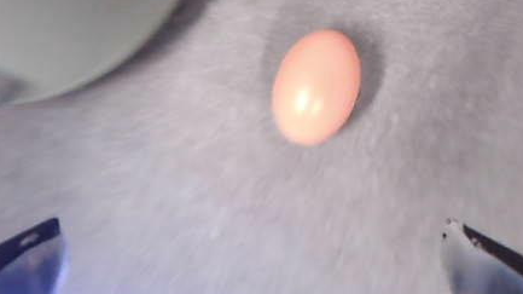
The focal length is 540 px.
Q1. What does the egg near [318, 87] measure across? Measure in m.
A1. 0.043 meters.

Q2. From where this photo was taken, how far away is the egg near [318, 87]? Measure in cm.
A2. 26.8 centimeters.

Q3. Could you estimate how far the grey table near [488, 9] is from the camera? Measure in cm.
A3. 28.8 centimeters.

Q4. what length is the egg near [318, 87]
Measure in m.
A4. 0.061 meters.

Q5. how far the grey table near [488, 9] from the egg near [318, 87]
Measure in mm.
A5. 103 millimeters.

